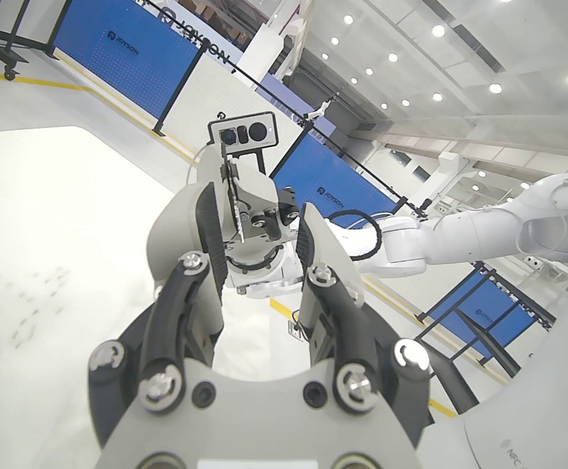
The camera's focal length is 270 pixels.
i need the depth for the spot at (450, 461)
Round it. 0.3 meters.
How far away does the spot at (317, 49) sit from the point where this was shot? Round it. 6.1 meters.
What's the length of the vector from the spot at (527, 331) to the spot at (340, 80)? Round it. 6.2 meters.
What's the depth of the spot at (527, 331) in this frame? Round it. 4.0 meters.
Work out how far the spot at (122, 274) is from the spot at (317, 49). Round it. 7.4 meters.
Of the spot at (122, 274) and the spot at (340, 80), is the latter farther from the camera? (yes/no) Yes.
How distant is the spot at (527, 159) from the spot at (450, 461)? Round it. 6.2 meters.
